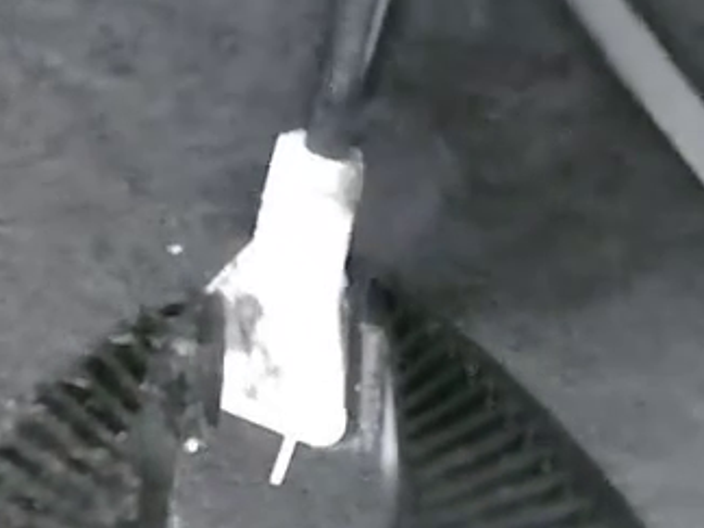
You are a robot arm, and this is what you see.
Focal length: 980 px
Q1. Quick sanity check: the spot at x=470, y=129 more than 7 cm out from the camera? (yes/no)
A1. Yes

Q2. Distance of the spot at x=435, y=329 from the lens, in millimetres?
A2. 116 mm

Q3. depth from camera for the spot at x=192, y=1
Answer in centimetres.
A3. 9.1 cm

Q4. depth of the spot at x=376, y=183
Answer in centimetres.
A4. 10.8 cm

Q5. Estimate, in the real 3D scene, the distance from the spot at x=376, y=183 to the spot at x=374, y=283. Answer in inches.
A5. 0.6 in

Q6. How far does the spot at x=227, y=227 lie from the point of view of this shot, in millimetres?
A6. 112 mm

